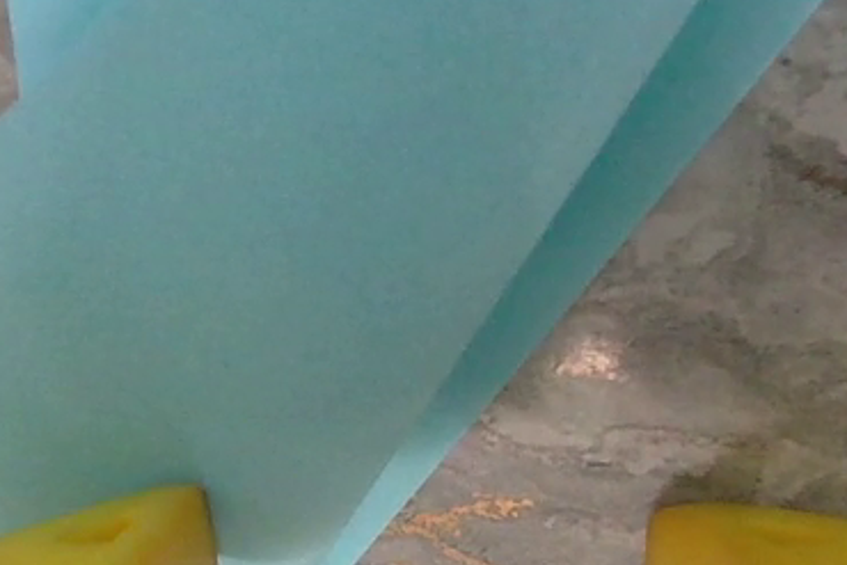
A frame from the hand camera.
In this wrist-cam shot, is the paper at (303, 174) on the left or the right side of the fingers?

left

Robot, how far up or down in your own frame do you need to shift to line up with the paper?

up by 37 millimetres

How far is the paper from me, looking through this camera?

about 85 millimetres

